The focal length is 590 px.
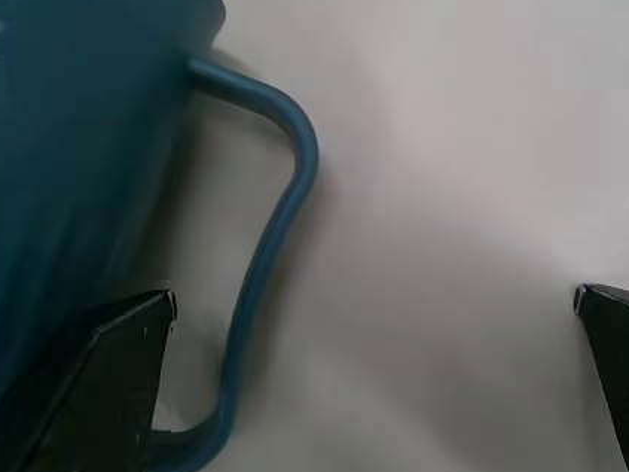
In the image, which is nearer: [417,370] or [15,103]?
[15,103]

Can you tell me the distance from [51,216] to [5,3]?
28mm

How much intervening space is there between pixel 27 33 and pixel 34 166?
0.017 metres

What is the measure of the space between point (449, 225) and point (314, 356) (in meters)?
0.037

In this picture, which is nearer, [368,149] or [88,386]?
[88,386]

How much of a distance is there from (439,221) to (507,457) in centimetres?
4.5

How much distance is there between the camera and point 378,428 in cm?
11.1

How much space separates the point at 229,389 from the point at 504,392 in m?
0.049

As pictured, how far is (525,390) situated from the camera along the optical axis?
101mm

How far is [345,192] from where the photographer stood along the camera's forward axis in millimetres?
116

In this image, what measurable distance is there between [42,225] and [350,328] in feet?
0.189

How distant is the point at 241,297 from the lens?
103 mm

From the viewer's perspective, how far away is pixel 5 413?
0.064 m

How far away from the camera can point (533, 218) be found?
10.4cm

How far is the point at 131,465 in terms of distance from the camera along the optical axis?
8.2cm

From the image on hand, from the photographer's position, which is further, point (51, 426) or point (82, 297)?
point (82, 297)

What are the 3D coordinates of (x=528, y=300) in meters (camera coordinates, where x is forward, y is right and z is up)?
(0.102, 0.038, -0.011)

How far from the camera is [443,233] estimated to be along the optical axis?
109mm

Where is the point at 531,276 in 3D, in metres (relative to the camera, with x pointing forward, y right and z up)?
(0.103, 0.039, -0.007)

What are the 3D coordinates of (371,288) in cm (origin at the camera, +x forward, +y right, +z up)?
(11.3, 1.1, -1.0)

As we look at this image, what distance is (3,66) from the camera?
0.253ft
